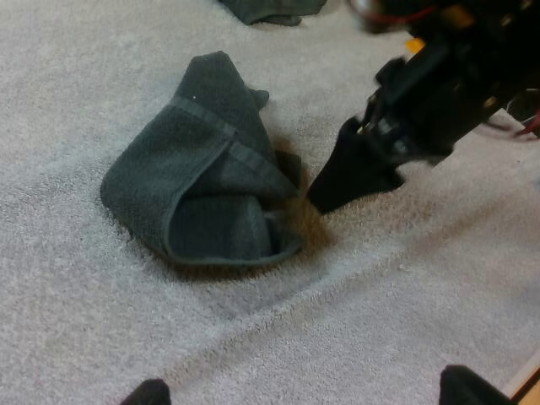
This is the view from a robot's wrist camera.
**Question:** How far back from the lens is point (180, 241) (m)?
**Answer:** Looks like 0.364 m.

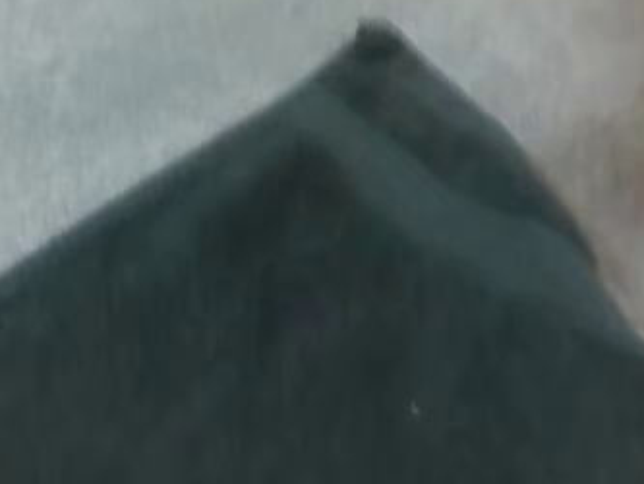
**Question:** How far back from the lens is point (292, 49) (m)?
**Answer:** Looks like 0.441 m.

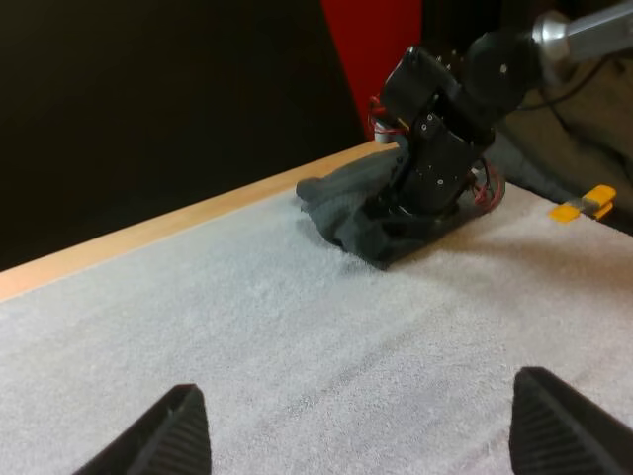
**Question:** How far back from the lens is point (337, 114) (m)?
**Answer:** Looks like 0.900 m.

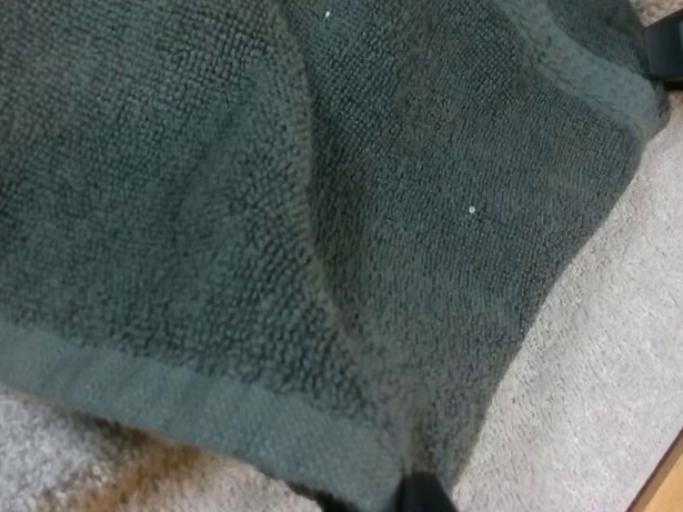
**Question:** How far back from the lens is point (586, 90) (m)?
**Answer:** Looks like 0.171 m.

